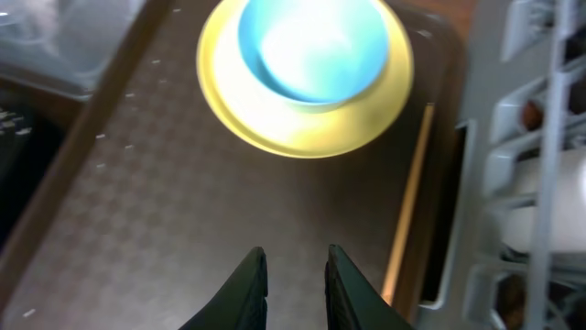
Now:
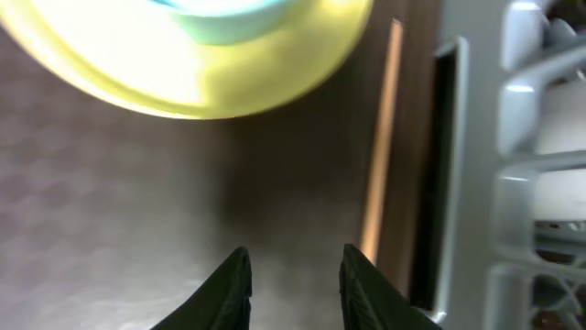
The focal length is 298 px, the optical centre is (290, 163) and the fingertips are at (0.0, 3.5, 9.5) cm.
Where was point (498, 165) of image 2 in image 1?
[482, 203]
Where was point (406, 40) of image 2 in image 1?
[437, 116]
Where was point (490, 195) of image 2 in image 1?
[476, 223]
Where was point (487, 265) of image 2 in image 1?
[470, 267]
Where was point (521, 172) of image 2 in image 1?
[496, 208]
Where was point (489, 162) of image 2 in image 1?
[478, 201]
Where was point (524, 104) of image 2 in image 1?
[502, 165]
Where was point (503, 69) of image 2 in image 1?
[490, 143]
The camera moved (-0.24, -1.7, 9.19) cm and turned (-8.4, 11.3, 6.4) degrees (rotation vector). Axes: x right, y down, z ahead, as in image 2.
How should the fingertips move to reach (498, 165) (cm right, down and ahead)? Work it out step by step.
Match in image 1: (482, 203)
Lens distortion: small
Without the rotation = (482, 203) rotated by (8.4, -11.3, -6.4) degrees = (407, 141)
Shift in x = 407 − 498 = -91 px
Pixels from centre = 407 − 290 = 117 px
Depth = (focal length × move right − pixels from centre × move ahead) / shift = (298 × (-0.24) − 117 × 9.19) / (-91) = (-71.52 − 1075.23) / (-91) = -1146.75 / (-91) = 12.6 cm
Right of the camera = (x − centre x) × depth / focal length = (498 − 290) × 12.6 / 298 = 8.8 cm
Down from the camera = (y − centre y) × depth / focal length = (165 − 163) × 12.6 / 298 = 0.1 cm
Offset = (right, down, depth) − fingertips = (8.8, 0.1, 12.6) − (0.0, 3.5, 9.5) = (8.8, -3.4, 3.1) cm
Between the fingers? no
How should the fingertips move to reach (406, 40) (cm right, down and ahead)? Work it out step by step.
Match in image 1: (437, 116)
Lens distortion: small
Without the rotation = (437, 116) rotated by (8.4, -11.3, -6.4) degrees = (365, 62)
Shift in x = 365 − 406 = -41 px
Pixels from centre = 365 − 290 = 75 px
Depth = (focal length × move right − pixels from centre × move ahead) / shift = (298 × (-0.24) − 75 × 9.19) / (-41) = (-71.52 − 689.25) / (-41) = -760.77 / (-41) = 18.6 cm
Right of the camera = (x − centre x) × depth / focal length = (406 − 290) × 18.6 / 298 = 7.2 cm
Down from the camera = (y − centre y) × depth / focal length = (40 − 163) × 18.6 / 298 = -7.7 cm
Offset = (right, down, depth) − fingertips = (7.2, -7.7, 18.6) − (0.0, 3.5, 9.5) = (7.2, -11.2, 9.1) cm
Between the fingers? no
